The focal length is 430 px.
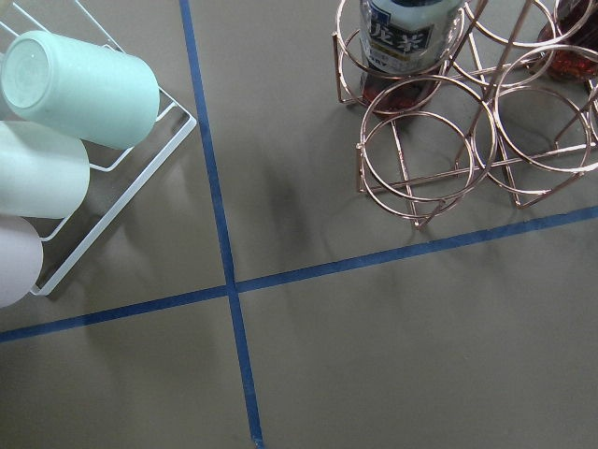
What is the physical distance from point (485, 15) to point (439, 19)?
0.709 feet

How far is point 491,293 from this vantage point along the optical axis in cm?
36.9

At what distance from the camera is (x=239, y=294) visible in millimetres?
398

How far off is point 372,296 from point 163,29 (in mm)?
345

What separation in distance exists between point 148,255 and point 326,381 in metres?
0.202

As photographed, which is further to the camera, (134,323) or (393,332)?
(134,323)

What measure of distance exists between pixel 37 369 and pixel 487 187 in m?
0.449

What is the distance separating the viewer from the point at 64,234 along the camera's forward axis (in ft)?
1.407

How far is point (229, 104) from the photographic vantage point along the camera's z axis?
1.410ft

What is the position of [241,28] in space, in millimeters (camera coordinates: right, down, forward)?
(-59, -202, 442)

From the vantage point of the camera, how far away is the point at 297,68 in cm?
42.6

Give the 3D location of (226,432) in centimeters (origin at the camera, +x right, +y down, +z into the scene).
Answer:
(-6.4, 18.0, 38.0)

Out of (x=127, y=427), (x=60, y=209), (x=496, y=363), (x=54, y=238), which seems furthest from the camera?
(x=54, y=238)

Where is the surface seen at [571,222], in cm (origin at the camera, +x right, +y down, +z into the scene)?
(23.2, -0.4, 37.0)

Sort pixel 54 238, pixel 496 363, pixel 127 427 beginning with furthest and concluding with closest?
pixel 54 238, pixel 127 427, pixel 496 363

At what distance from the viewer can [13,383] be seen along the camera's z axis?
1.353 ft

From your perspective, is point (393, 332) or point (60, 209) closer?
point (60, 209)

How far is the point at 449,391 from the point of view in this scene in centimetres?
36.1

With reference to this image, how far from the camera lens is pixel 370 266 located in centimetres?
38.6

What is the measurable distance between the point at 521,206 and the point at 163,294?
0.330 meters

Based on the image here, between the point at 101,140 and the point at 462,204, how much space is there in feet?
0.993

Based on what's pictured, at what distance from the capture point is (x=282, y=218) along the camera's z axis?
0.404 metres

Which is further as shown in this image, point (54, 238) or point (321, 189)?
point (54, 238)
